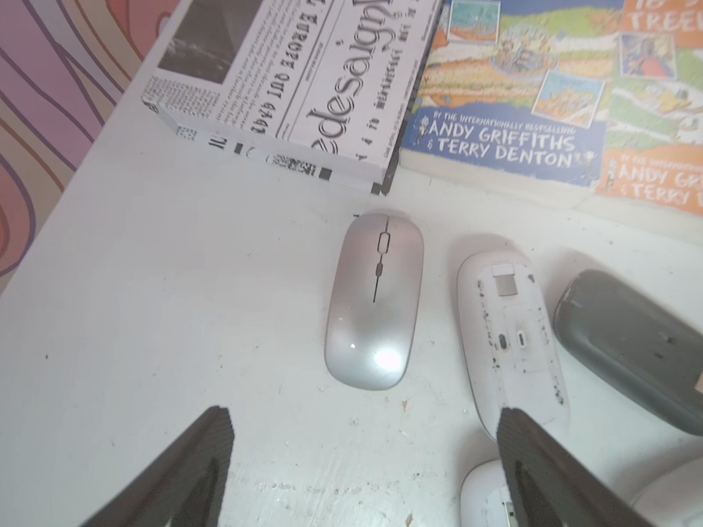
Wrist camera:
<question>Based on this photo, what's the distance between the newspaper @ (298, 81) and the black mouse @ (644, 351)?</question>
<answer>10.8 in</answer>
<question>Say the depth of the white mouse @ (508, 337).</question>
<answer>7.0 in</answer>
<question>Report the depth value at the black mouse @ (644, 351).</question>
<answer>6.5 in</answer>
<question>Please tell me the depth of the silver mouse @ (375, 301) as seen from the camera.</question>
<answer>7.5 in</answer>
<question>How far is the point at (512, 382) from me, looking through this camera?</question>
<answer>6.7 in</answer>
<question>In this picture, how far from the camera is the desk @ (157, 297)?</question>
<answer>9.0 in</answer>
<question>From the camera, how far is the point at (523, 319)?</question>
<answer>7.0 in</answer>
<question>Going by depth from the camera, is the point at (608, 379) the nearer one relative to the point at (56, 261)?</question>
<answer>yes</answer>
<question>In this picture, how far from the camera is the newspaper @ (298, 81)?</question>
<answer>8.2 in</answer>
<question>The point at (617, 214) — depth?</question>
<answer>7.7 in</answer>
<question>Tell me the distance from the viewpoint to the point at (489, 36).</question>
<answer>8.6 in</answer>
